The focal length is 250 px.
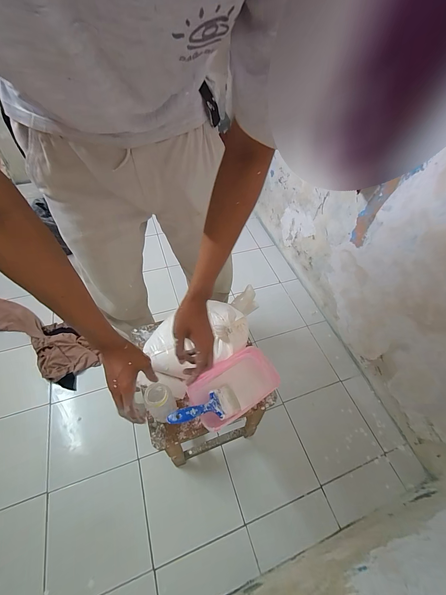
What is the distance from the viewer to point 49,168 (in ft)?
1.421

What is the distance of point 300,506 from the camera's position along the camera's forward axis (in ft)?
2.904

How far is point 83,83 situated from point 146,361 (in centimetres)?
41.1

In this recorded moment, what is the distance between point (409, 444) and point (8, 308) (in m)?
1.895

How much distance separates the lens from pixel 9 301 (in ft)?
4.136

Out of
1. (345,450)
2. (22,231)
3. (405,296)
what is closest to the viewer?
(22,231)

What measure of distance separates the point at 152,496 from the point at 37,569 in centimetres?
35.9

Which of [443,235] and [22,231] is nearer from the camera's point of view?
[22,231]

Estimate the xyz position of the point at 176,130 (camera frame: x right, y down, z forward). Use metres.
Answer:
(-0.080, -0.289, 0.435)

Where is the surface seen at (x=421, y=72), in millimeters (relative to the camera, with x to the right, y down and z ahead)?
(548, -619, 694)

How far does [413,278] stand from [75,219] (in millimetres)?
999

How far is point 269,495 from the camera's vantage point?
2.966 feet

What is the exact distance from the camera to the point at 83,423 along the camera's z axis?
1.000m

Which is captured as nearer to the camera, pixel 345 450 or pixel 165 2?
pixel 165 2

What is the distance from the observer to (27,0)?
16.6 cm

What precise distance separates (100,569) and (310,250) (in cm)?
148.1

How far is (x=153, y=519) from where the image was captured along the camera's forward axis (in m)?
0.835

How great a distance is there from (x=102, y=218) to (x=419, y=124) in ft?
3.015

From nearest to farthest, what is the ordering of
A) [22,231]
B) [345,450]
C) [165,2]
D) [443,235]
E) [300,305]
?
[165,2] < [22,231] < [443,235] < [345,450] < [300,305]

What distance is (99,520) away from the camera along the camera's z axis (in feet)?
2.757

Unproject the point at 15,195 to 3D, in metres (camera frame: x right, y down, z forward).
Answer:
(-0.246, -0.121, 0.299)

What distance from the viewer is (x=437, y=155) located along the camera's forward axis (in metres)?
0.707

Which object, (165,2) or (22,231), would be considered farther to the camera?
(22,231)
